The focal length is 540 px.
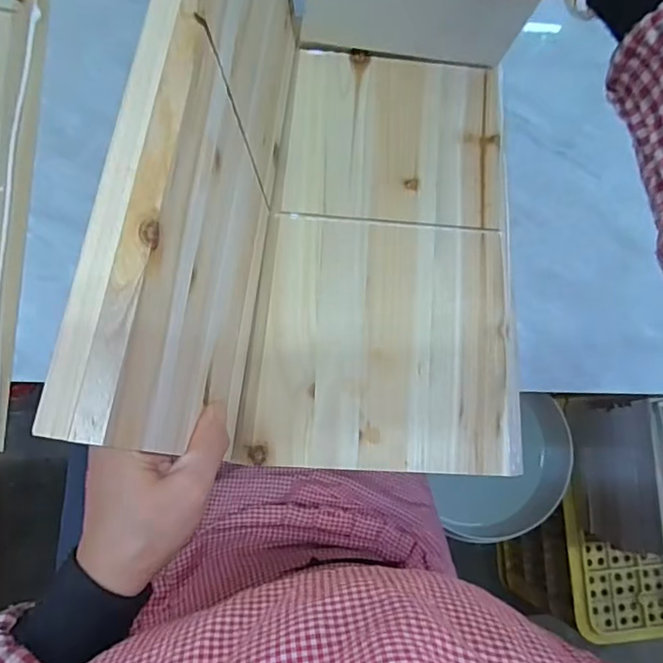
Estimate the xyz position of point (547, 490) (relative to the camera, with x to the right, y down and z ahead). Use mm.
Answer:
(313, 232, 765)

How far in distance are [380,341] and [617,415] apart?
462mm

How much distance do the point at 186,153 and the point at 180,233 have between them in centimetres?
3.7

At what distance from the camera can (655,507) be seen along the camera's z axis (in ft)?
2.089

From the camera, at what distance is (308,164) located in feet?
1.498

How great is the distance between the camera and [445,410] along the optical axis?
42.8cm

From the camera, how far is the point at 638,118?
278 mm

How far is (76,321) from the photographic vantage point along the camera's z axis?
8.16 inches

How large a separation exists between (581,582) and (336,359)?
0.660 m

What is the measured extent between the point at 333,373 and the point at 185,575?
0.688 feet

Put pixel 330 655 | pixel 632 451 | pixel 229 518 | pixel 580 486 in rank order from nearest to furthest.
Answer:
pixel 330 655 < pixel 229 518 < pixel 632 451 < pixel 580 486

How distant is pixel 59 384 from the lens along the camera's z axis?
20.0 centimetres

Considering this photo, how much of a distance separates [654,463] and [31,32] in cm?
77.8

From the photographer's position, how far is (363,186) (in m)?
0.457

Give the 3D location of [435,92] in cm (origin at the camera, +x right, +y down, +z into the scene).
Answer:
(9.0, -20.3, 48.1)

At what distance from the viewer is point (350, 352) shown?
1.412 ft

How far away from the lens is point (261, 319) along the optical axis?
0.432 meters

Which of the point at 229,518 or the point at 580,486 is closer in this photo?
the point at 229,518

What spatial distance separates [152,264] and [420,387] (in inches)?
10.01

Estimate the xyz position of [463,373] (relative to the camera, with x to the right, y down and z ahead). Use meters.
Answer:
(0.107, 0.035, 0.434)

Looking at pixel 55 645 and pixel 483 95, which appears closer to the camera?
pixel 55 645

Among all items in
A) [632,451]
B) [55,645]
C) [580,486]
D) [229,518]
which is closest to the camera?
[55,645]
